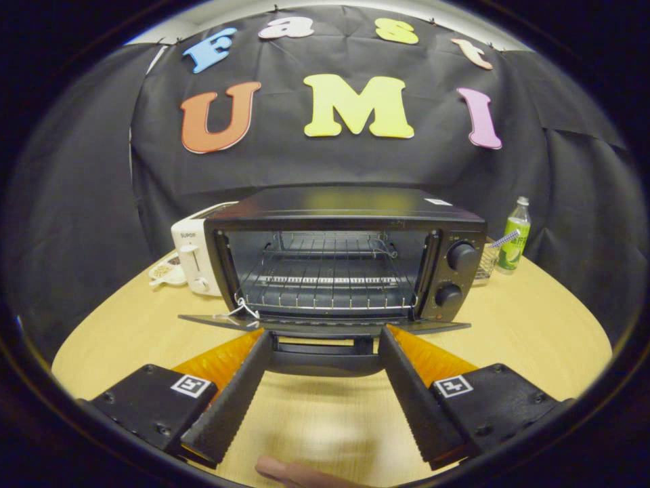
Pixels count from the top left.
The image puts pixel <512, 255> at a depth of 355 mm.
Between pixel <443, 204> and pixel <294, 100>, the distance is 610 mm.
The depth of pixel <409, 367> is 87 mm.
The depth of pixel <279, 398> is 179 mm.
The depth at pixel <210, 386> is 62 mm.
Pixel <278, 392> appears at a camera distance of 187 mm.
